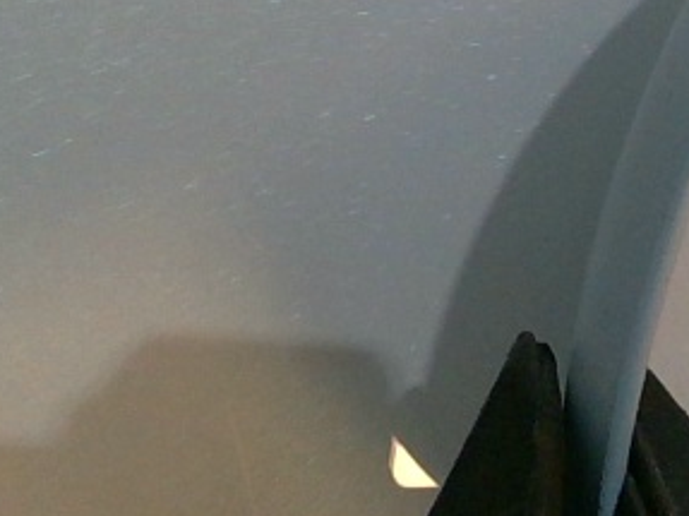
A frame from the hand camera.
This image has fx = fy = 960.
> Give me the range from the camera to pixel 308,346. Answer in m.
Looks like 0.166 metres.
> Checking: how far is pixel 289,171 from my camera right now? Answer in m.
0.158 metres.
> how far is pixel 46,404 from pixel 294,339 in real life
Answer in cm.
About 3.9 centimetres apart.
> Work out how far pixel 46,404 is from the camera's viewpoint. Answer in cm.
15.9 centimetres from the camera.
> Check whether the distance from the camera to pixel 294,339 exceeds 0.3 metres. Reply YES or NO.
NO
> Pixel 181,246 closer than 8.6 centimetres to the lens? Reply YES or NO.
NO
